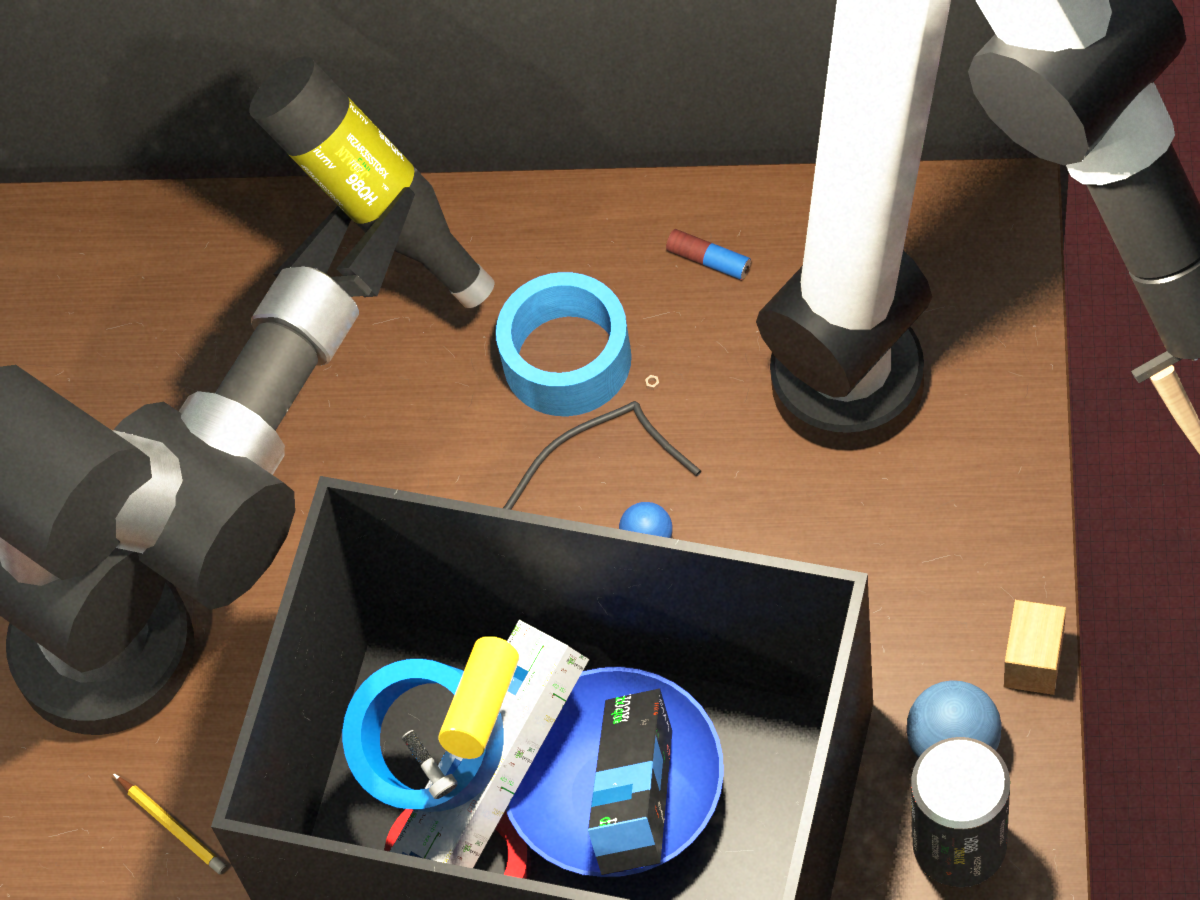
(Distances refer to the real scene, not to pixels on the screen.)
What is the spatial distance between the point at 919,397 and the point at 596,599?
324mm

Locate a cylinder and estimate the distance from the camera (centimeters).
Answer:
[479,698], 217.6 centimeters

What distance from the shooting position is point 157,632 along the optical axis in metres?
2.398

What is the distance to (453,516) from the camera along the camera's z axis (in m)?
2.225

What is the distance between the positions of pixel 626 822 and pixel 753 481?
14.86 inches

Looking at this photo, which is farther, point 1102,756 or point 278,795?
point 1102,756

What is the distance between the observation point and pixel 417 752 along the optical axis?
2204mm

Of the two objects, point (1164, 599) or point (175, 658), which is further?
point (1164, 599)

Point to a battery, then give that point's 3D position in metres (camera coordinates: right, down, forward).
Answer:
(708, 254), at (0.084, -0.151, 2.525)

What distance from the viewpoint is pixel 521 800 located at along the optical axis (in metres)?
2.317

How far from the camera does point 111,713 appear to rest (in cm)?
237.4

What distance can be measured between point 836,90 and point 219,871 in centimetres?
73.0

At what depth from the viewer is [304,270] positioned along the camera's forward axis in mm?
2342

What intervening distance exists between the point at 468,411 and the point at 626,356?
0.129 m

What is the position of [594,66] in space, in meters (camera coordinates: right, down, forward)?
(-0.004, -0.293, 2.506)

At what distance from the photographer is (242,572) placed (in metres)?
2.286

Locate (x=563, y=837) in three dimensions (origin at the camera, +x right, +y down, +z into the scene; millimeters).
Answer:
(-26, 274, 2318)

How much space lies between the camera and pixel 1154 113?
1929 millimetres

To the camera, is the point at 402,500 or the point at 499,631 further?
the point at 499,631
